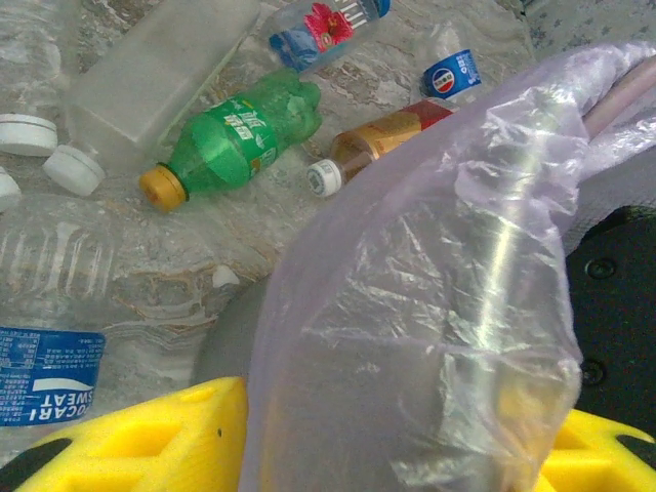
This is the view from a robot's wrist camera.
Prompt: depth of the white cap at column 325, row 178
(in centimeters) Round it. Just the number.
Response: 34

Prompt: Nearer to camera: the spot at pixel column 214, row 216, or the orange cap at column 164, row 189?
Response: orange cap at column 164, row 189

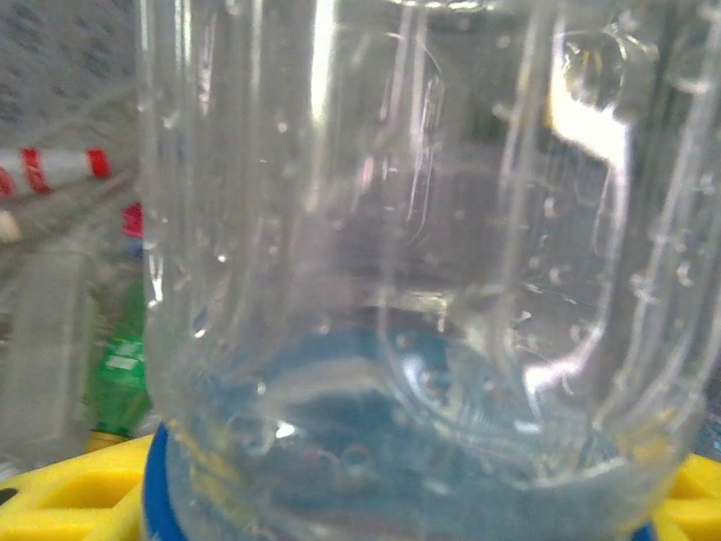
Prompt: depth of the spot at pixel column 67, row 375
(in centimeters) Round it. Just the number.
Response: 37

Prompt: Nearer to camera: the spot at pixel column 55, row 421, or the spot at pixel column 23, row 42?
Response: spot at pixel column 55, row 421

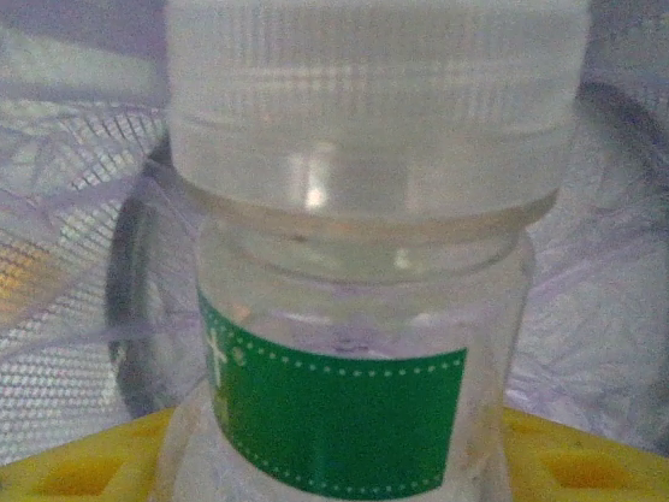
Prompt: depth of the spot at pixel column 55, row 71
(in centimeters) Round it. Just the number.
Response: 17

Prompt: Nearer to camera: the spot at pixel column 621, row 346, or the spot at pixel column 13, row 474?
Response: spot at pixel column 13, row 474

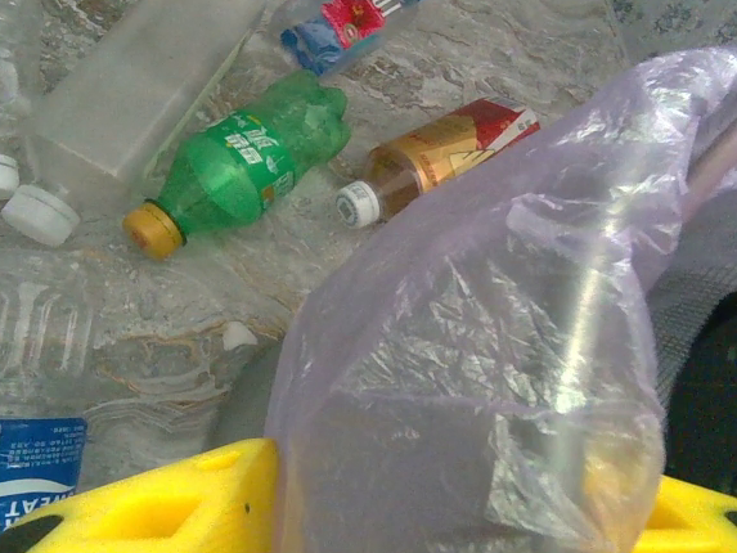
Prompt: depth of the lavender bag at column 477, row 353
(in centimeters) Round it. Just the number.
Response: 6

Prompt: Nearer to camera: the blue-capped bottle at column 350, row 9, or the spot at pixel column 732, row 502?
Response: spot at pixel column 732, row 502

